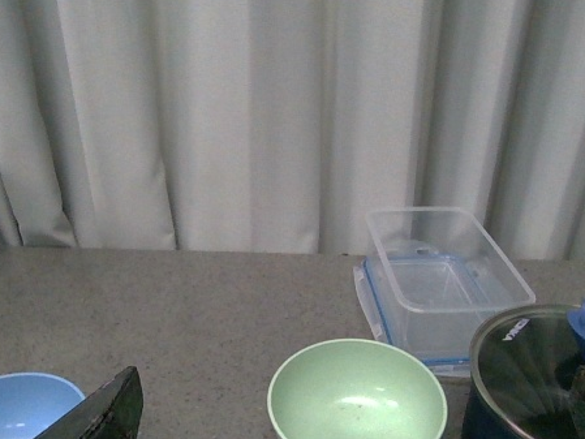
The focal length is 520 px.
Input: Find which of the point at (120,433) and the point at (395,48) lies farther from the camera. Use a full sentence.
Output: Between the point at (120,433) and the point at (395,48), the greater distance from the camera belongs to the point at (395,48).
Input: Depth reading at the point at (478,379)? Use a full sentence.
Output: The camera is separated from the point at (478,379) by 35.3 cm.
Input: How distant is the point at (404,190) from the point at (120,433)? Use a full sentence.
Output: The Euclidean distance from the point at (120,433) to the point at (404,190) measures 59.3 cm.
